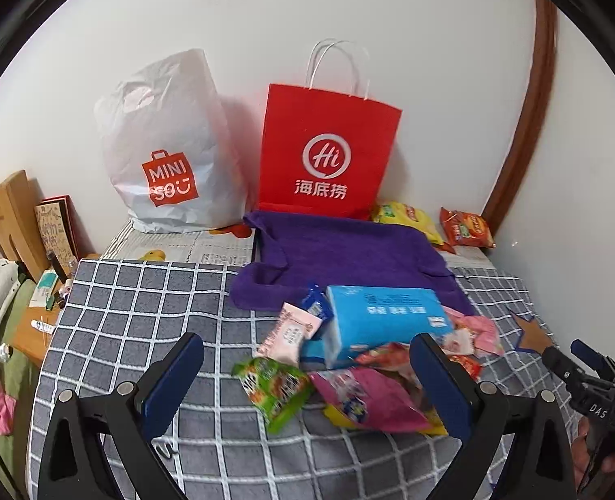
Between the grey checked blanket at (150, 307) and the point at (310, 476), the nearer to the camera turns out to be the point at (310, 476).
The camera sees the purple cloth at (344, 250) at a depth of 45.1 cm.
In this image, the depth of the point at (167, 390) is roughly 6.7 cm.
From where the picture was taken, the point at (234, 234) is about 44.9 cm away.
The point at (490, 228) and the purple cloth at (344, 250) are 56.9 cm apart.
